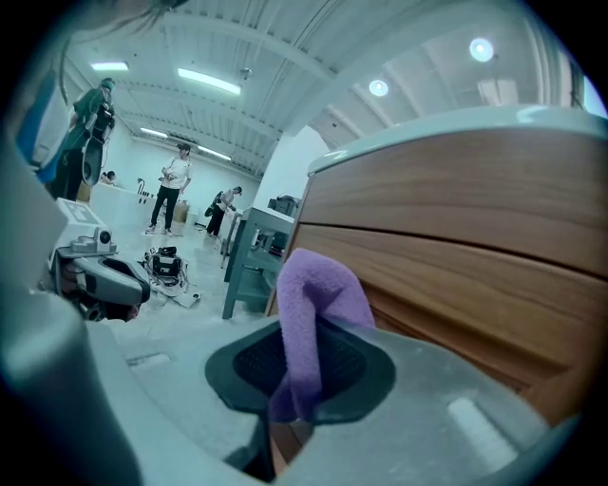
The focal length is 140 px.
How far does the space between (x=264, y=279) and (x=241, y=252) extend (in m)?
0.630

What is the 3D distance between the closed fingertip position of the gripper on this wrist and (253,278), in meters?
1.316

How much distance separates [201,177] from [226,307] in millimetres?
5270

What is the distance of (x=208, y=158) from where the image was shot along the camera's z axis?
4.079m

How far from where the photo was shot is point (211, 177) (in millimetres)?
4255

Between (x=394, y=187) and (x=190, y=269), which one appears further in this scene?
(x=190, y=269)

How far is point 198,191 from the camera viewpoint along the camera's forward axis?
4132 millimetres

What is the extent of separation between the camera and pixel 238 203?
4825 mm

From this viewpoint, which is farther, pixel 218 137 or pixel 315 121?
pixel 315 121

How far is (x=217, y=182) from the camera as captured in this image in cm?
437.5

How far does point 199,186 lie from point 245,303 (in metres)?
5.027

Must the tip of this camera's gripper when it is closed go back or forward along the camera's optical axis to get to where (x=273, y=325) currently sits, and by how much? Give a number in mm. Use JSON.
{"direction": "back", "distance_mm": 30}

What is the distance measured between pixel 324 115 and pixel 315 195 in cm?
579.9

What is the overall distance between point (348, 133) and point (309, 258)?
6.222 metres

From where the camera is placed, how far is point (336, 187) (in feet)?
0.479

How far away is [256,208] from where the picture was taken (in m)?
0.843

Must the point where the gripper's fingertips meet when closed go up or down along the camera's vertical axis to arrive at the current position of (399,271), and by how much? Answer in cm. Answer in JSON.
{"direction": "up", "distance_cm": 3.7}

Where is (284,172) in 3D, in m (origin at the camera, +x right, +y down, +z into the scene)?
(-0.485, -1.613, 3.002)

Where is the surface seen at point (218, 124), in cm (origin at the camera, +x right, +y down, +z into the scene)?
(-237.8, -325.8, 287.2)

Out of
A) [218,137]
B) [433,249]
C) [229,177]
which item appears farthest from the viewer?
[229,177]

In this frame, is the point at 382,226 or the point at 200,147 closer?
the point at 382,226

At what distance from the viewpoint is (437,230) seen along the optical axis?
6.2 cm

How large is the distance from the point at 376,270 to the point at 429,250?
3.5cm

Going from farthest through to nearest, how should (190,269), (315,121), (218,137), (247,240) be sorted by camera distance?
(315,121), (218,137), (190,269), (247,240)

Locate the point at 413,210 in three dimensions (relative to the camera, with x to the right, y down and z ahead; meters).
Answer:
(0.067, -0.021, 0.076)

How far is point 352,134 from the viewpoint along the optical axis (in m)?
4.520

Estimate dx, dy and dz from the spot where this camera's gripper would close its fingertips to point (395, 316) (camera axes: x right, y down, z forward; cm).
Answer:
(6.1, -0.9, -3.4)
